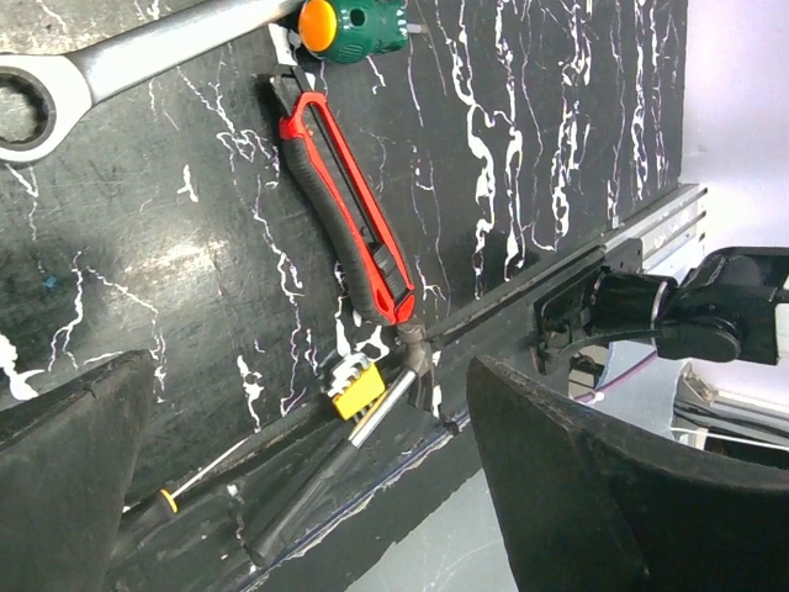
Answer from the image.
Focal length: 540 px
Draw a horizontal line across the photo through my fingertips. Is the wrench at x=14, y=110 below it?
No
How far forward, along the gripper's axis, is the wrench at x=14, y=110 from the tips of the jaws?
9.3 cm
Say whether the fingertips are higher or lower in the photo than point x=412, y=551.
Higher
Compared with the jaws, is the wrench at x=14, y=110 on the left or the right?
Left
